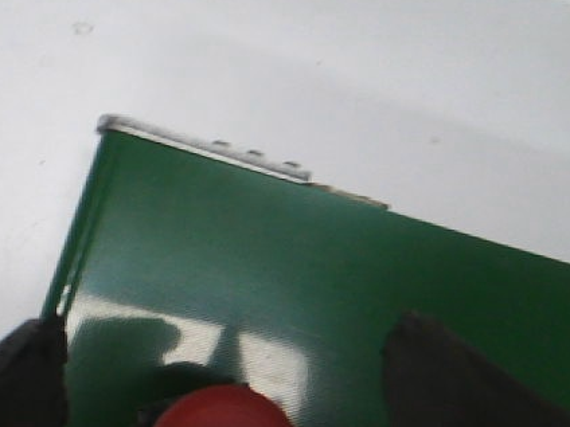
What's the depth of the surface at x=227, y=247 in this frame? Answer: 0.230 metres.
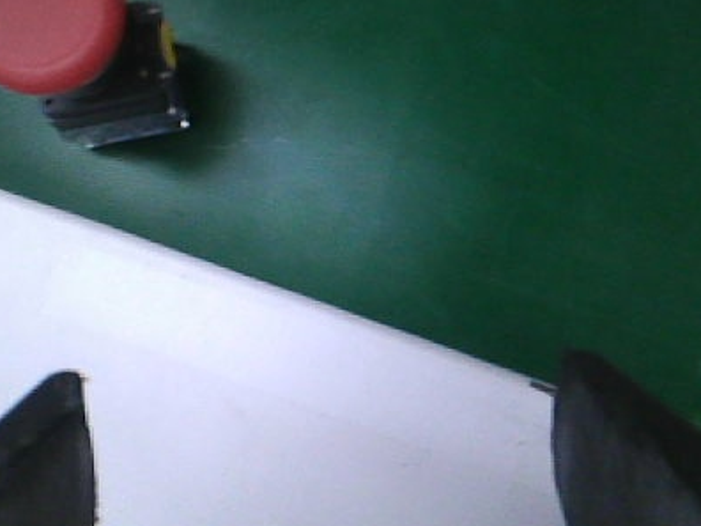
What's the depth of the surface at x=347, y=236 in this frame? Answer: 0.260 metres.
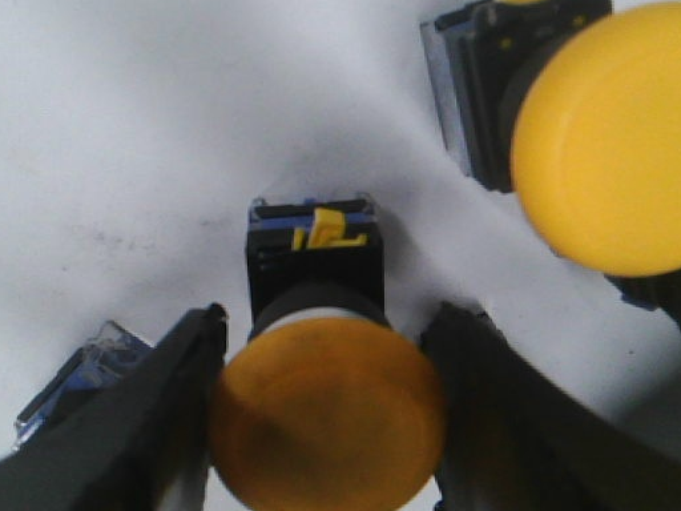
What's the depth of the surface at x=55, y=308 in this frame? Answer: 0.171 metres.
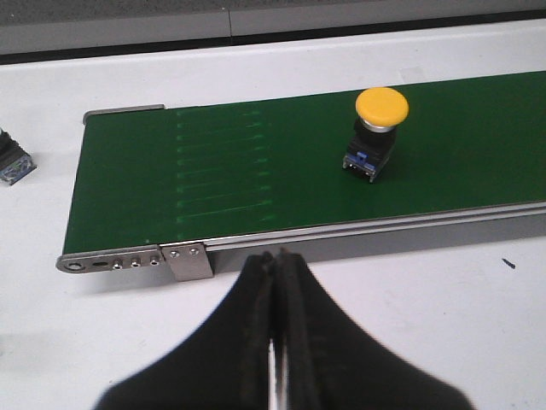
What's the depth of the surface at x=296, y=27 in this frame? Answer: 0.567 metres.
